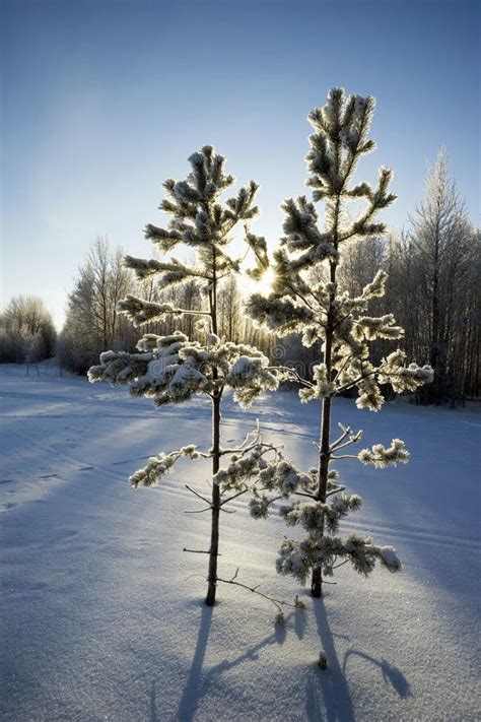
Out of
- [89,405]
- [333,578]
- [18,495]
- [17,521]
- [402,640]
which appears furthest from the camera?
[89,405]

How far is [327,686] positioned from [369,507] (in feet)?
11.9

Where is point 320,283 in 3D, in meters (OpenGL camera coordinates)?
(0.73, 0.70, -3.30)

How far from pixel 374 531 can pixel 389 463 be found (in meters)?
2.79

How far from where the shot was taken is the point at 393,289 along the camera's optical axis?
19.2 meters

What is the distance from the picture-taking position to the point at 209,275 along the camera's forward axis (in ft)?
11.4

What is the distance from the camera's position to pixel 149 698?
262cm

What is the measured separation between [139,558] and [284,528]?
220cm

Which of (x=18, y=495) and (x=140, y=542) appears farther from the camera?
(x=18, y=495)

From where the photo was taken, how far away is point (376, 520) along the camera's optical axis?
18.5 ft

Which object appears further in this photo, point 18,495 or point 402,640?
point 18,495

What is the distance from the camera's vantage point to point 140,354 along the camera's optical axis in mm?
2795

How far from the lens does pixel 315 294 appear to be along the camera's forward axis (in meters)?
3.35

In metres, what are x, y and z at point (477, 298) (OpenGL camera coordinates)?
(11.66, 3.10, -17.81)

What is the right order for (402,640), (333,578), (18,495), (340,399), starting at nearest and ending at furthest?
(402,640) → (333,578) → (18,495) → (340,399)

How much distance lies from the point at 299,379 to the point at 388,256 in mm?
21219

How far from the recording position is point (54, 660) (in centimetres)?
284

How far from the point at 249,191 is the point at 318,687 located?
4118 mm

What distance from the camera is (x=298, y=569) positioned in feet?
9.32

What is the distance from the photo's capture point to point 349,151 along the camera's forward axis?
3.21 metres

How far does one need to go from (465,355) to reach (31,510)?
819 inches

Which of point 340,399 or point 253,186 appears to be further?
point 340,399

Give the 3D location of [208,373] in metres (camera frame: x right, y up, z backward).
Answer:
(-0.28, -0.11, -3.22)
